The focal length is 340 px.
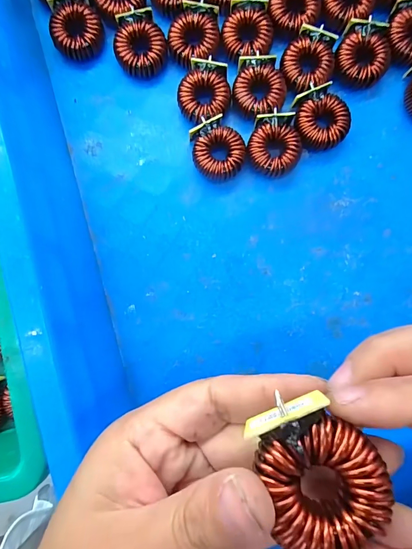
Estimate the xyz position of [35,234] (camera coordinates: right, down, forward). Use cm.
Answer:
(-8.3, -2.0, 16.7)

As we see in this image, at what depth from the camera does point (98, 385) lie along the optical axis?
19.1cm

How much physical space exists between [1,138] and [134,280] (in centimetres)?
11.8

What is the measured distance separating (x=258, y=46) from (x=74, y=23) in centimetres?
13.0

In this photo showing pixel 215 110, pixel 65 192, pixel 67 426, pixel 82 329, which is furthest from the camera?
pixel 215 110

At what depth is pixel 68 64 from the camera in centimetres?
25.5

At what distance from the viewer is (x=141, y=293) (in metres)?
0.245

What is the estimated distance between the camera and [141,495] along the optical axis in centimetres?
11.8

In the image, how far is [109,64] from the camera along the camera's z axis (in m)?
0.255

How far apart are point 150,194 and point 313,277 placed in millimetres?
133

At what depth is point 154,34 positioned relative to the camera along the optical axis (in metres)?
0.240

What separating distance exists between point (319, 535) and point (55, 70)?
309mm

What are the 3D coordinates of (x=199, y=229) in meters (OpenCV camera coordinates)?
(-0.005, -0.033, 0.248)

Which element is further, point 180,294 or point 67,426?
point 180,294

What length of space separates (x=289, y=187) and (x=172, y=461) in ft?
0.638

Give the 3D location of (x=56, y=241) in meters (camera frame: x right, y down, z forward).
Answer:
(-0.082, -0.018, 0.187)

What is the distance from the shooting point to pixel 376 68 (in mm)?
235

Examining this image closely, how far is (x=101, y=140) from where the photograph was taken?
25.2 centimetres

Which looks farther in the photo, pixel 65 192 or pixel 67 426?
pixel 65 192

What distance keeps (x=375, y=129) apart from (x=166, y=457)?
9.98 inches

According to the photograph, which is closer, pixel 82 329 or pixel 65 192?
pixel 82 329

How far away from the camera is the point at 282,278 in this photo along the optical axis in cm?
24.5

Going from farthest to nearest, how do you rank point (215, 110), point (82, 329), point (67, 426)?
point (215, 110)
point (82, 329)
point (67, 426)
